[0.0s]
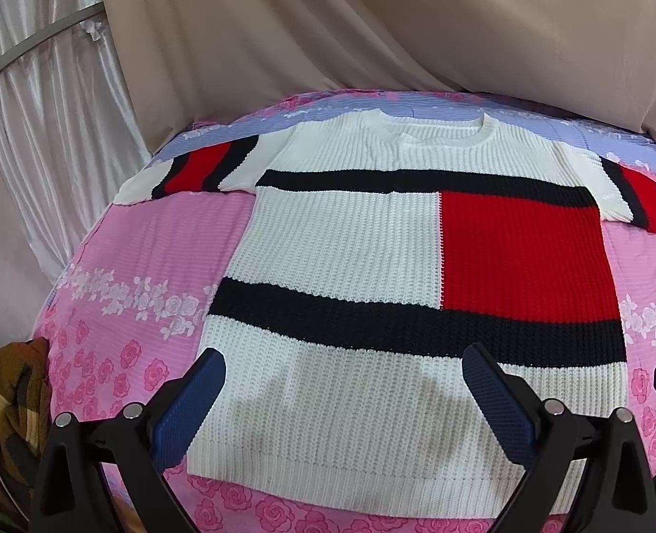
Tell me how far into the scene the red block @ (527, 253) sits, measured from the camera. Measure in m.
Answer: 0.263
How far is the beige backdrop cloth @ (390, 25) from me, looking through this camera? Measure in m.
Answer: 0.464
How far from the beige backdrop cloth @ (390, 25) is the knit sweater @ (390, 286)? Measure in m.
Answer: 0.578
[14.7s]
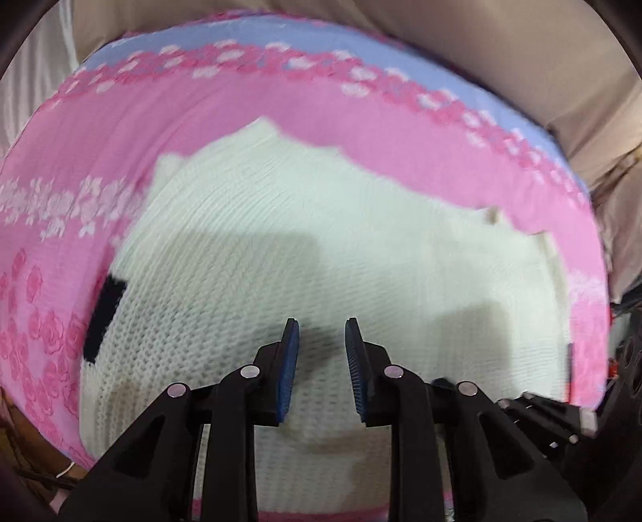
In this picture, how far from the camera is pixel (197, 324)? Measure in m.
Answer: 0.117
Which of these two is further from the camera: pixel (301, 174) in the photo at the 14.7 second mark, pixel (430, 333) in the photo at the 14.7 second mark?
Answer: pixel (301, 174) in the photo at the 14.7 second mark
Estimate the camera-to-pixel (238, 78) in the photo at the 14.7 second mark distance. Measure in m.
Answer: 0.246
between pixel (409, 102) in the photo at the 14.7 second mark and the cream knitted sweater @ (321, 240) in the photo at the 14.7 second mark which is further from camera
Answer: pixel (409, 102) in the photo at the 14.7 second mark
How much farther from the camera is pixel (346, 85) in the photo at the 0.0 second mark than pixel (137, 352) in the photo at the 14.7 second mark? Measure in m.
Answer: 0.560
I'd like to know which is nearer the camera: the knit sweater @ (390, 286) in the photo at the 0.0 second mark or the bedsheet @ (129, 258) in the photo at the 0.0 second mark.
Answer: knit sweater
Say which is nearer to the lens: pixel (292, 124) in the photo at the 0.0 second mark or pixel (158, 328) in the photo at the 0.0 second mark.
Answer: pixel (158, 328) in the photo at the 0.0 second mark
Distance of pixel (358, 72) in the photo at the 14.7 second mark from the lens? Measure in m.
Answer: 0.301
